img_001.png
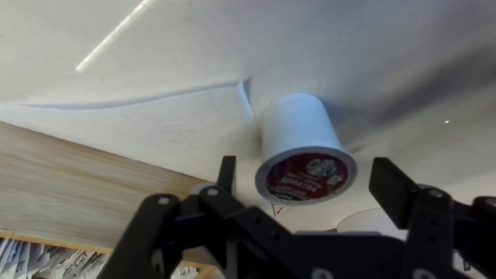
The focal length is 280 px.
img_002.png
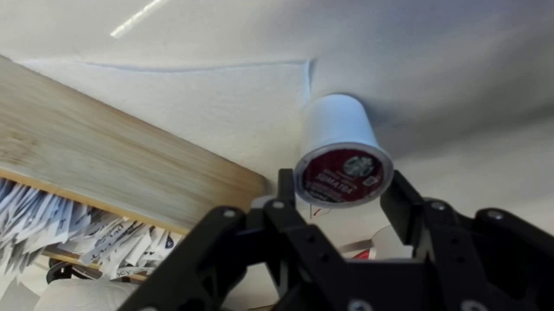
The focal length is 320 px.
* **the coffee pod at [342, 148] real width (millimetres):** 43
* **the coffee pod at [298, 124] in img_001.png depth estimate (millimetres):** 134
